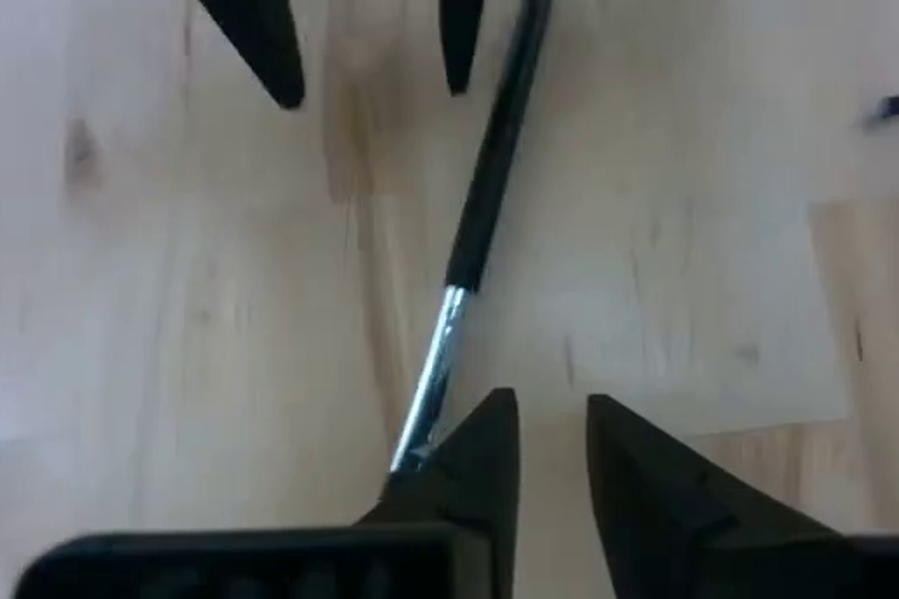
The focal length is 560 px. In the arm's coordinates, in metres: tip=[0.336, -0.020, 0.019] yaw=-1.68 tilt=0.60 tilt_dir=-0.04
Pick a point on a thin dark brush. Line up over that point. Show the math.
Thin dark brush: pixel (486, 191)
Where the gripper would land: (555, 421)
Gap right in the image ≈ -0.015 m
Gap up in the image ≈ 0.052 m
Image right, in the arm's axes = (cos(yaw), sin(yaw)) = (cos(-1.68), sin(-1.68)) = (-0.109, -0.994)
Image up, in the arm's axes = (-sin(yaw), cos(yaw)) = (0.994, -0.109)
Move = gap right × image right + gap up × image up = -0.015 × (-0.109, -0.994) + 0.052 × (0.994, -0.109) = (0.053, 0.009) m
New position = tip + move = (0.336, -0.020) + (0.053, 0.009) = (0.389, -0.011) m
Distance to move = √(0.053² + 0.009²) = 0.054 m
Lined up to begin with (within 0.02 m)? 0.054 ≥ 0.02, so no
